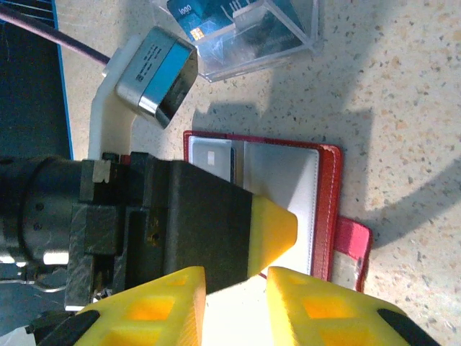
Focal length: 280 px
How far do the fingertips need to slide left or right to match up with the red cover at pixel (330, 167)? I need it in cm. No need to be exact.
right 5
What's the range from the camera to the red cover at pixel (330, 167)? I need it in cm. No need to be exact. Just the number.
16
